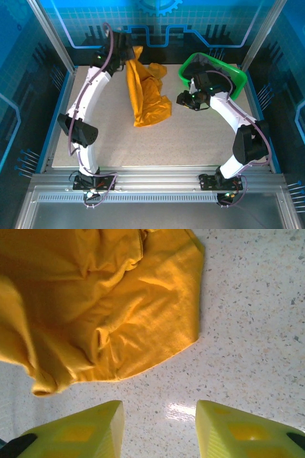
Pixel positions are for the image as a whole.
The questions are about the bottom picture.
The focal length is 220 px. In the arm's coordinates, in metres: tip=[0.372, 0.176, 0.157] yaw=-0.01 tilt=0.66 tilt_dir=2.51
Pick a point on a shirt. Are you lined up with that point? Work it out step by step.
Shirt: at (89, 306)
Going straight down, the gripper lands at: (236, 352)
Gap right in the picture ≈ -0.190 m
Gap up in the picture ≈ 0.049 m
Picture right, in the arm's axes = (cos(yaw), sin(yaw)) = (cos(-0.01), sin(-0.01)) = (1.000, -0.010)
Picture up, in the arm's axes = (-sin(yaw), cos(yaw)) = (0.010, 1.000)
Move = gap right × picture right + gap up × picture up = -0.190 × (1.000, -0.010) + 0.049 × (0.010, 1.000) = (-0.190, 0.051) m
Goal = tip + move = (0.372, 0.176) + (-0.190, 0.051) = (0.182, 0.227) m
Distance to move = √((-0.190)² + 0.051²) = 0.197 m
Lined up (within 0.02 m)? 0.197 ≥ 0.02, so no
